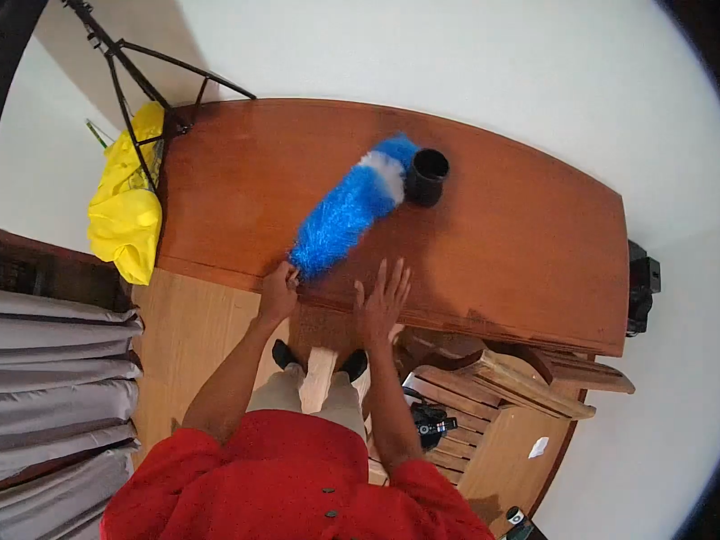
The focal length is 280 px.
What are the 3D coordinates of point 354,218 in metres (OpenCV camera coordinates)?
(-0.010, -0.111, 0.596)

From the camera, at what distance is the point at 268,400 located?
65.7 centimetres

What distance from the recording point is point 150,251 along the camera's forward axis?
1.999ft

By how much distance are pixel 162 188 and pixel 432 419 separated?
3.840ft

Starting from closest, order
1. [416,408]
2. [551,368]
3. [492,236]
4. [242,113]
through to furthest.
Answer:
[551,368] < [492,236] < [242,113] < [416,408]

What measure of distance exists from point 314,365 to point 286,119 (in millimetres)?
1108

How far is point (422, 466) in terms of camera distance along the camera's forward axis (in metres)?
0.36

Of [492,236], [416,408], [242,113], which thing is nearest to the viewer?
[492,236]

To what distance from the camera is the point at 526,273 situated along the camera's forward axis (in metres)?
0.63

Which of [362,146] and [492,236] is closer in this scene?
[492,236]

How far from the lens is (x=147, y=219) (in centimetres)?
58.9

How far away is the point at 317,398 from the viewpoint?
4.222 ft

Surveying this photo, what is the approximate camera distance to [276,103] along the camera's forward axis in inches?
27.97

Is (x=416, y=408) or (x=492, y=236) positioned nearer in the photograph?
(x=492, y=236)

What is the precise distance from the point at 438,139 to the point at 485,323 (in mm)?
489

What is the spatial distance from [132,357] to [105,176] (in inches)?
50.59

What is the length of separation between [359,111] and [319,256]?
18.23 inches

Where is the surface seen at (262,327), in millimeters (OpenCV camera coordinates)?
(-183, 110, 499)

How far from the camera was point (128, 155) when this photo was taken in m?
0.56

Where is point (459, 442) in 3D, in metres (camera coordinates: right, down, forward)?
(0.384, 0.622, 0.832)

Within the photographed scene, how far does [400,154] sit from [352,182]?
13.3cm

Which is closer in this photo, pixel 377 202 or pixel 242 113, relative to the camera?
pixel 377 202

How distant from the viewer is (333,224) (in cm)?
58.6
